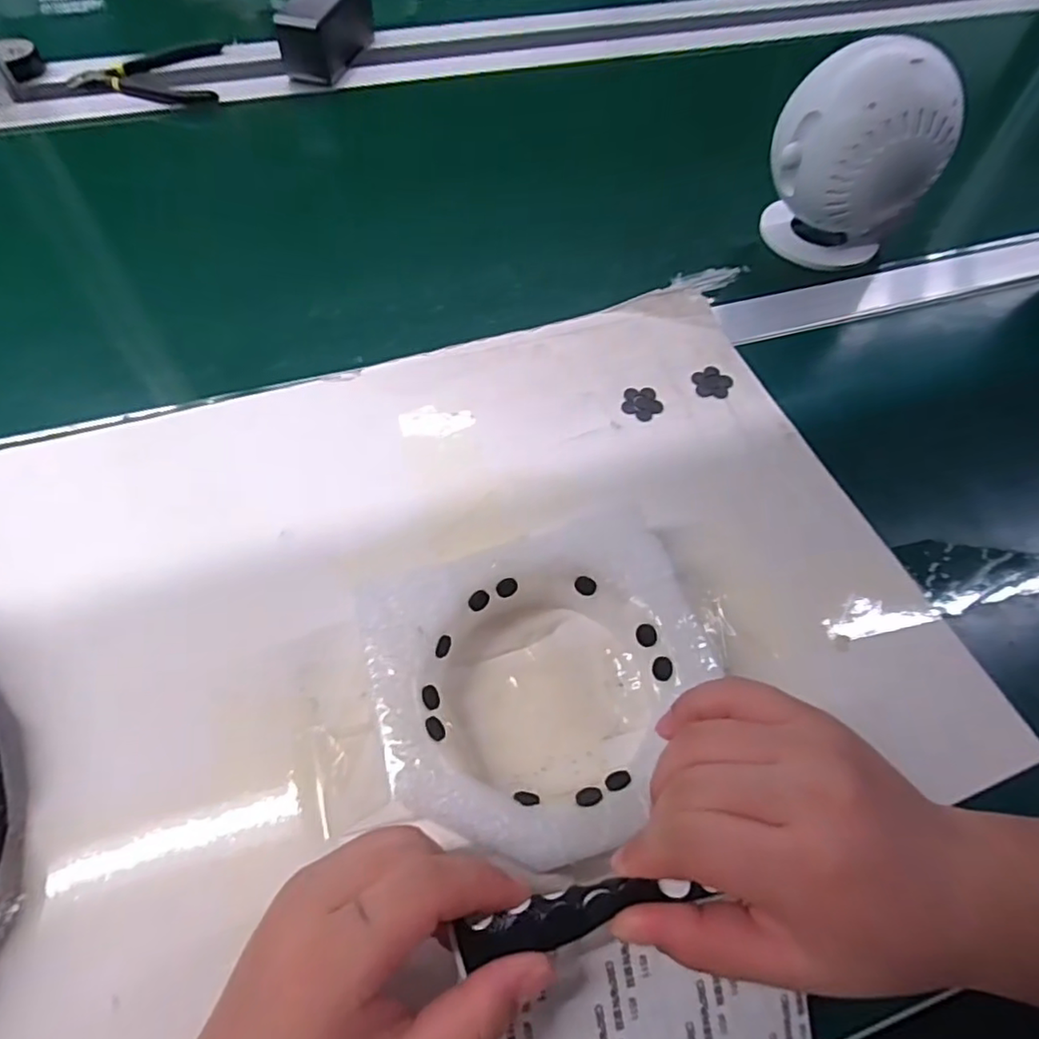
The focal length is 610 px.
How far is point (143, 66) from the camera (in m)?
0.594
